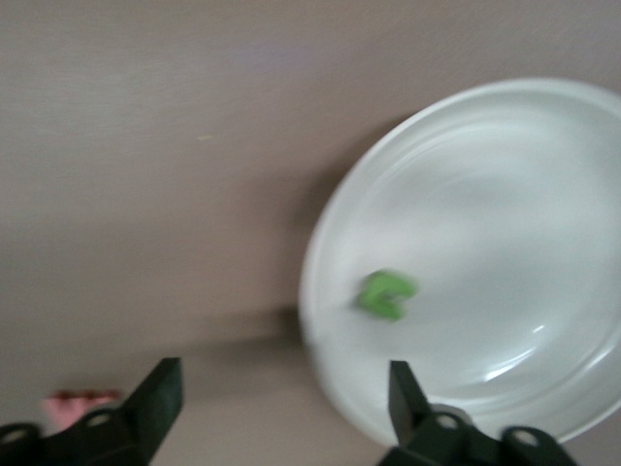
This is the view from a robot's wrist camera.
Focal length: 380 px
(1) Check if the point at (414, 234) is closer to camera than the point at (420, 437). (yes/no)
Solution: no
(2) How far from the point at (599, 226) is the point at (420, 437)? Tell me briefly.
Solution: It comes to 16.5 centimeters.
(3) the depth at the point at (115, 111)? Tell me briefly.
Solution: 18.0 centimeters from the camera.
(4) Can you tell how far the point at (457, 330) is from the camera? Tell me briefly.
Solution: 21.0 centimeters.
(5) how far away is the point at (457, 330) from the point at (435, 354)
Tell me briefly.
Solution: That's roughly 1.9 centimeters.
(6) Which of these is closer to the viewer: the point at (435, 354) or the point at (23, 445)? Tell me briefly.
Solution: The point at (23, 445) is in front.
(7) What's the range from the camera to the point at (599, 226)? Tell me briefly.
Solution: About 19.5 centimeters.
